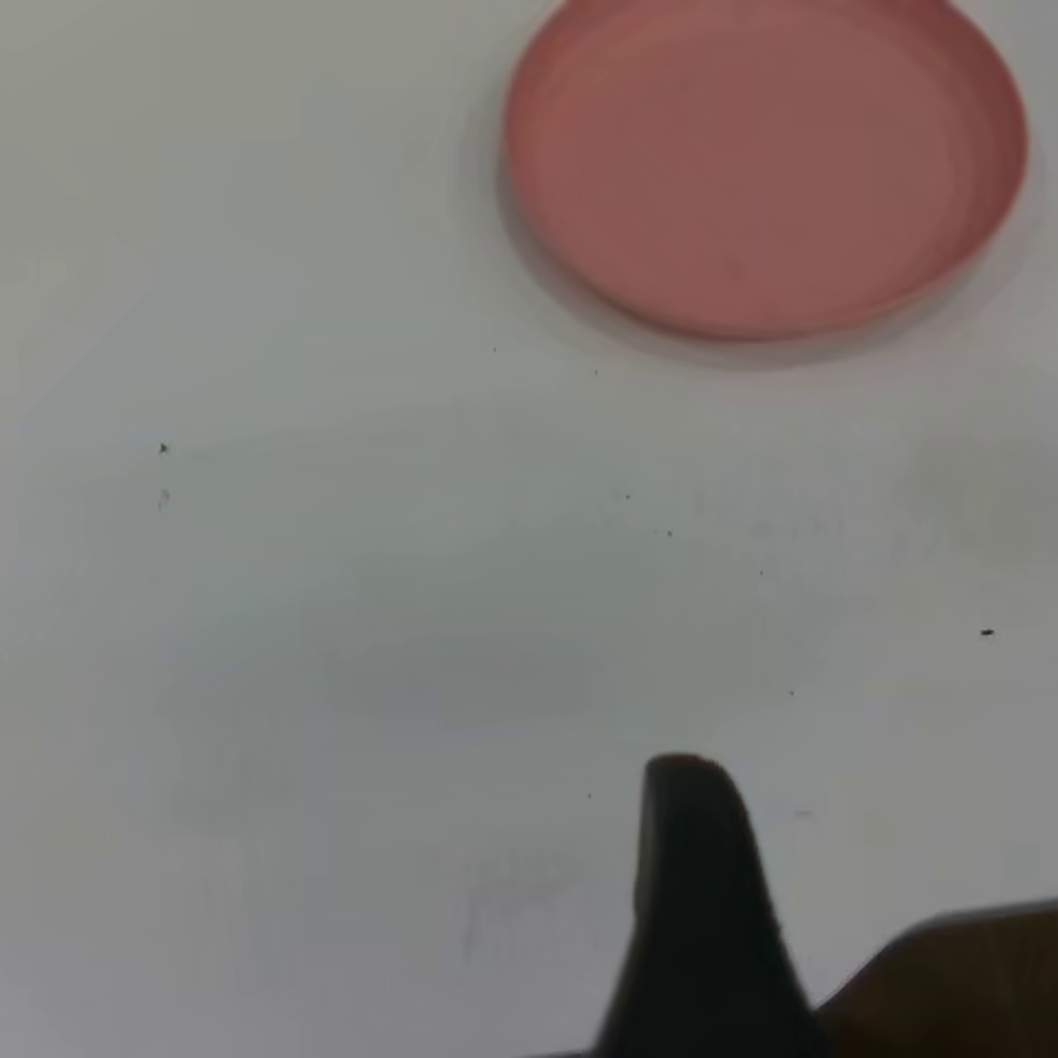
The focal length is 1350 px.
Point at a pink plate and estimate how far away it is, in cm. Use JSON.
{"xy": [752, 166], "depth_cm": 53.5}
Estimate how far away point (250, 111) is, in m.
0.57
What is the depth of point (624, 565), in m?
0.46
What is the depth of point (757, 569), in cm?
46.0
